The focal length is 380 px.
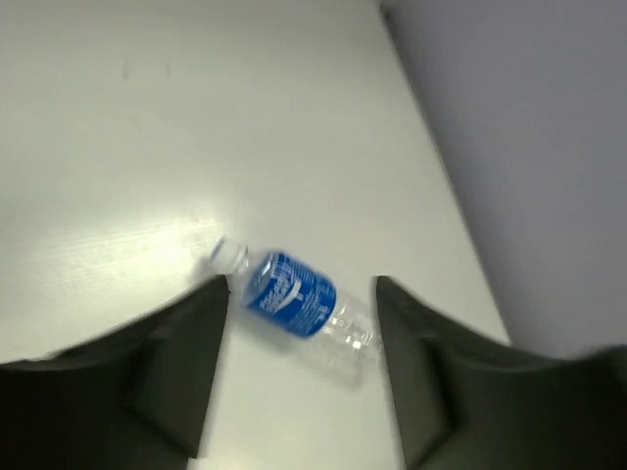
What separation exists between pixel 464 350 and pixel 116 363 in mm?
66

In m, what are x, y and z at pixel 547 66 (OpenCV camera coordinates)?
(0.322, -0.243, 0.528)

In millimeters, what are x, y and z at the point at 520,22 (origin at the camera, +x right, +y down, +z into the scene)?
(293, -313, 543)

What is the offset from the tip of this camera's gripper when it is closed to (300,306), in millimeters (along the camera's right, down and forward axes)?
(-8, 42, 184)

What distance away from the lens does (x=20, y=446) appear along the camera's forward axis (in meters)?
0.051

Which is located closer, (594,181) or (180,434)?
(180,434)

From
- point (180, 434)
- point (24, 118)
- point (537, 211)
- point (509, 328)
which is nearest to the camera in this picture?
point (180, 434)

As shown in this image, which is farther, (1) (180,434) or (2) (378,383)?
(2) (378,383)

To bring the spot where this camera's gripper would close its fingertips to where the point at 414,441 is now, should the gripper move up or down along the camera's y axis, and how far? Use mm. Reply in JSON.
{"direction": "down", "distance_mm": 34}

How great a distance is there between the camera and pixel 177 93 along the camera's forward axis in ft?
1.277

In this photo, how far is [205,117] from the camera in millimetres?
400

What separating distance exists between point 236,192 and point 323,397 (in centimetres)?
22.7

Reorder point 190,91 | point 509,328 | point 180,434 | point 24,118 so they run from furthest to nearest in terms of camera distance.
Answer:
point 509,328, point 190,91, point 24,118, point 180,434

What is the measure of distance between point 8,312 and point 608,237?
25.87 inches

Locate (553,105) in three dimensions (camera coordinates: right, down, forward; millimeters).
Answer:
(332, -189, 531)

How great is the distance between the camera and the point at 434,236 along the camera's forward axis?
0.561 m

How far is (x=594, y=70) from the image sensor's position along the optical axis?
19.24 inches

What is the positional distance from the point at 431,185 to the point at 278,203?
0.283 m

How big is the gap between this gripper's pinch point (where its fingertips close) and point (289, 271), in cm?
18.8

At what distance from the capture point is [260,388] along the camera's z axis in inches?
13.87

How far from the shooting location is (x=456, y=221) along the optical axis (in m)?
0.603

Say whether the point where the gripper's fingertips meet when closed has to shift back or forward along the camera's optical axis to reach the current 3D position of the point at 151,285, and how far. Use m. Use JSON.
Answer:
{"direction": "forward", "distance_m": 0.174}

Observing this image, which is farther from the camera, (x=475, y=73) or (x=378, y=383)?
(x=475, y=73)

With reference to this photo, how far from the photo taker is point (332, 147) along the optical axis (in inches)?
19.46

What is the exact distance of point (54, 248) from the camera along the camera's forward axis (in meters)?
0.292

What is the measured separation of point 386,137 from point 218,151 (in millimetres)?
270

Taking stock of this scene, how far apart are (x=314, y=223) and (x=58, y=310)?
0.259 meters
